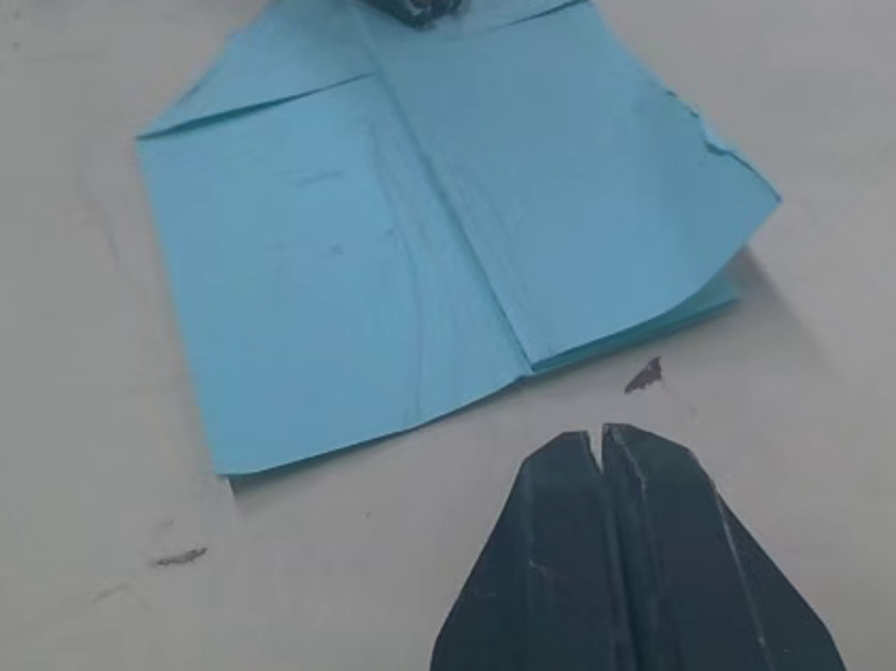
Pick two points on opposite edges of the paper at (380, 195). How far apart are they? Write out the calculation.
True size ≈ 9.0 cm
Edges: (165, 258), (685, 107)
Size in pixels = √((685 - 165)² + (258 - 107)²) = 541 px
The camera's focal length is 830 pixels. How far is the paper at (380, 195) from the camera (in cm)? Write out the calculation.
Distance from the camera = focal length × true size / size in pixels = 830 × 9.0 / 541 = 13.8 cm
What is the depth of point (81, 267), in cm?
13.6
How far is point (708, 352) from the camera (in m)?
0.125
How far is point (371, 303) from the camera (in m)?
0.127
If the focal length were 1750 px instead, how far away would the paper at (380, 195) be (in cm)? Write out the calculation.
Distance from the camera = focal length × true size / size in pixels = 1750 × 9.0 / 541 = 29.1 cm
